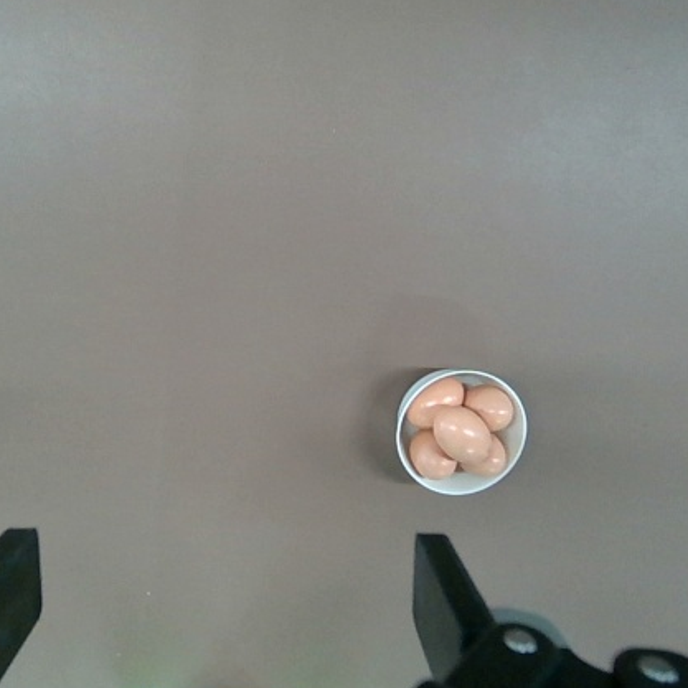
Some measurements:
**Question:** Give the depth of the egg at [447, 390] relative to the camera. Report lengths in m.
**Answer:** Maybe 0.578 m.

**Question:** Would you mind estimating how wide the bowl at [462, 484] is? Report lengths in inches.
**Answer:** It measures about 4.6 in.

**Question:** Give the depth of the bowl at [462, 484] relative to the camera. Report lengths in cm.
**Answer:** 58.5 cm.

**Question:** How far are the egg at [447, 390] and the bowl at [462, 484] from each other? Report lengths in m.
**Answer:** approx 0.089 m

